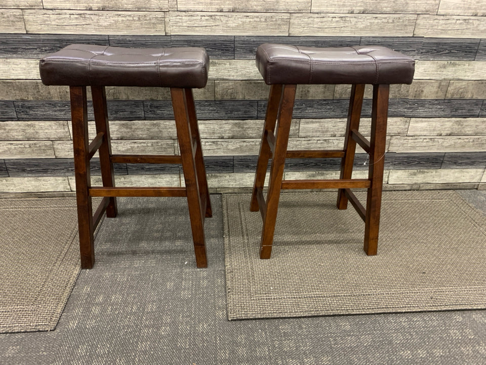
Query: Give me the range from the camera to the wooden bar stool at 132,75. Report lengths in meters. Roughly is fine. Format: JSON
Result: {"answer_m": 1.3}
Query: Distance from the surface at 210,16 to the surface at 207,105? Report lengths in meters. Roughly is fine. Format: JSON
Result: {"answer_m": 0.3}
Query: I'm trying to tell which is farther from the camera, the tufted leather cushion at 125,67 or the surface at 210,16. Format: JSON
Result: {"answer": "surface at 210,16"}
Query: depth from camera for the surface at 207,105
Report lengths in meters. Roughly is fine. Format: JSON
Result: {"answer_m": 1.8}
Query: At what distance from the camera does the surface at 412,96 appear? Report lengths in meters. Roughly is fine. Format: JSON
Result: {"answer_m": 1.9}
